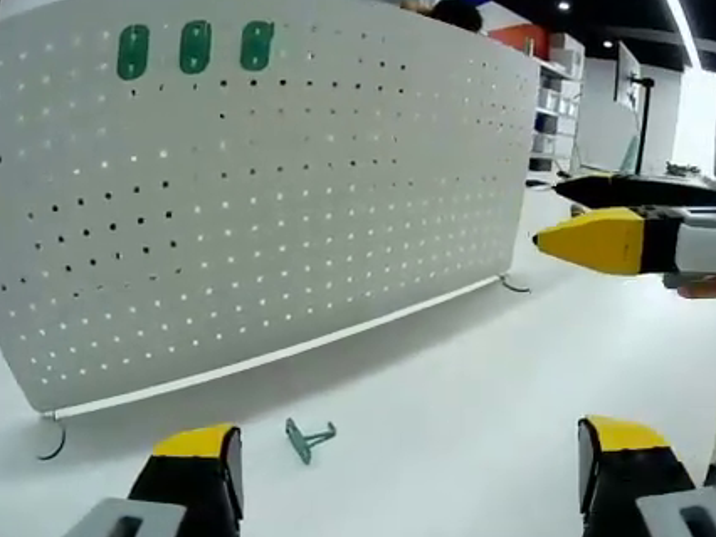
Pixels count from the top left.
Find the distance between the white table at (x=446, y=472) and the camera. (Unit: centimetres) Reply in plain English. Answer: From the lens, the white table at (x=446, y=472) is about 25 cm away.
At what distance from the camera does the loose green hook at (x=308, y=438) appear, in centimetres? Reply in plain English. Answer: The estimated depth of the loose green hook at (x=308, y=438) from the camera is 28 cm.
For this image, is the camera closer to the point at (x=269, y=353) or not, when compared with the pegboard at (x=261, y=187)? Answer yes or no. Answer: no
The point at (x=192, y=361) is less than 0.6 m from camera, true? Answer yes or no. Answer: yes
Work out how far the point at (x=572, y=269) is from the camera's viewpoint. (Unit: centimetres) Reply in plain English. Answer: In camera coordinates, the point at (x=572, y=269) has a depth of 62 cm.
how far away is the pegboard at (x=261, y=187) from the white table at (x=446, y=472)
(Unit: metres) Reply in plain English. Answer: From the white table at (x=446, y=472) to the pegboard at (x=261, y=187) it is 0.29 m.
